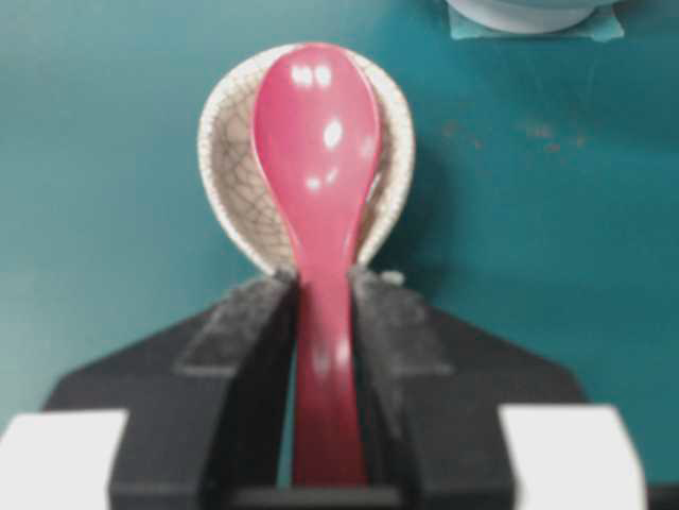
(1) Okay, the point at <203, 48> versus the point at <156, 260>: which one's closer to the camera?
A: the point at <203, 48>
B: the point at <156, 260>
Solution: B
(2) Checking: how far is the point at <643, 133> from my camera right now?
A: 12.8 cm
B: 23.8 cm
Solution: B
(3) Distance, the point at <203, 48> to the point at <156, 260>?
A: 9.5 cm
B: 4.7 cm
C: 2.4 cm
D: 19.2 cm
Solution: A
(4) Depth estimate for the point at <462, 230>, please.
A: 2.5 cm
B: 5.1 cm
C: 10.5 cm
D: 21.6 cm
Solution: D
